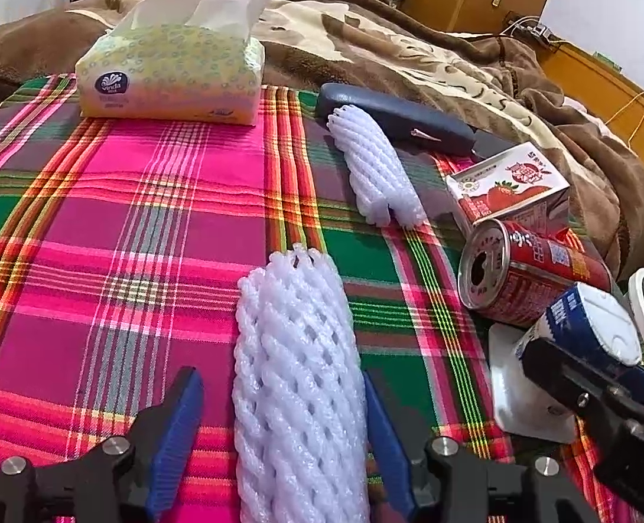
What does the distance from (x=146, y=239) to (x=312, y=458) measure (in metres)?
0.122

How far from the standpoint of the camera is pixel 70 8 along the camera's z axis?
0.470 meters

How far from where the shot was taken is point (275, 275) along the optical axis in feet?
0.406

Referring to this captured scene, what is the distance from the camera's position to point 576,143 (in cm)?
79.8

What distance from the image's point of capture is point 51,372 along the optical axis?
0.099m

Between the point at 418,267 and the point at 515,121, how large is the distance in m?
0.647

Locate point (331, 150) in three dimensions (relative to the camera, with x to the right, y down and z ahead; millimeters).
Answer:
(8, -80, 255)

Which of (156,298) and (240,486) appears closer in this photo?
(240,486)

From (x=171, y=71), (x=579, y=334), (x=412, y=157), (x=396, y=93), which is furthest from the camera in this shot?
(x=396, y=93)

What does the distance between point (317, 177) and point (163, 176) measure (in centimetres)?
9.4

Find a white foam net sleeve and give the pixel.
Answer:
(299, 411)

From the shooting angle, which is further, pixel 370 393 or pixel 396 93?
pixel 396 93

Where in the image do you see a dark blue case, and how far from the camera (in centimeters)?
[399, 120], 28.4 centimeters

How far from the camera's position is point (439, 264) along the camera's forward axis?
199 millimetres

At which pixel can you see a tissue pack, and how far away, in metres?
(168,75), 0.207 metres

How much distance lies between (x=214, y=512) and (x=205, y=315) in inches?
2.95

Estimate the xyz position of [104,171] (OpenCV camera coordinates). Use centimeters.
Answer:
(-12.3, -5.4, 17.9)

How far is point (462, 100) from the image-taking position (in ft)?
1.920

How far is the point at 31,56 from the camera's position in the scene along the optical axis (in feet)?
0.993

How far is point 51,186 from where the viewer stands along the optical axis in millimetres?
160
